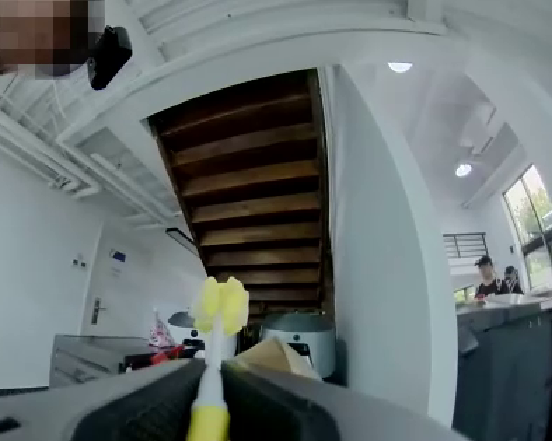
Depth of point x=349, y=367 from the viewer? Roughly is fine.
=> 1.4 m
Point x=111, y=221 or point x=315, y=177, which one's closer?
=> point x=315, y=177
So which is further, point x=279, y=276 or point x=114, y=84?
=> point x=279, y=276
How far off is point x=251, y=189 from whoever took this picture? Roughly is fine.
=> 1.8 m
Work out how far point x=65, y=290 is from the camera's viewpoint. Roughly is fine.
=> 1.4 m
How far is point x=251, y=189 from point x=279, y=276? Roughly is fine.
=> 1.0 m
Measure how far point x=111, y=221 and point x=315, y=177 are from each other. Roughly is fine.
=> 2.5 m
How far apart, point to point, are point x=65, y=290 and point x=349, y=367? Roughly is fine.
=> 2.8 m
